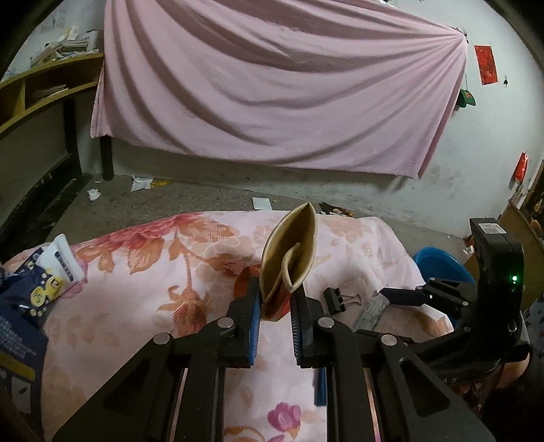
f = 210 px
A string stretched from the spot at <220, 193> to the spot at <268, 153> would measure 14 in.
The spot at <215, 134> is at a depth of 31 in.
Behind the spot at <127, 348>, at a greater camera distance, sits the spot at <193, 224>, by 4 in.
